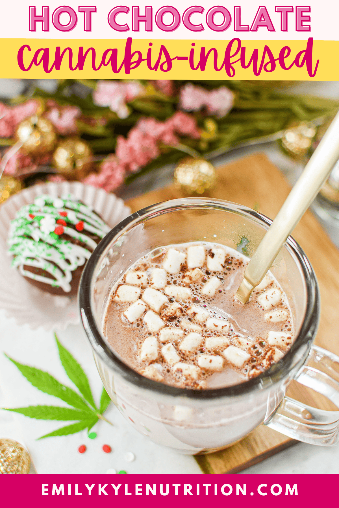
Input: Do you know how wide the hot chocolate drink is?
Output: 8 centimetres
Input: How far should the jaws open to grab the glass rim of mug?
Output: 9 centimetres
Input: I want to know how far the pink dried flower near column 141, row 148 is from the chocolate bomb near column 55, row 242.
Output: 9 centimetres
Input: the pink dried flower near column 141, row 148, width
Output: 2 centimetres
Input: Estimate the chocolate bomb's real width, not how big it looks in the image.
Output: 5 centimetres
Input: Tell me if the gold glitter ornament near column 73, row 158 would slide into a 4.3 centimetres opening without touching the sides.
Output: yes
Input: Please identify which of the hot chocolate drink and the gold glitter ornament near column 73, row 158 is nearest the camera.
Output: the hot chocolate drink
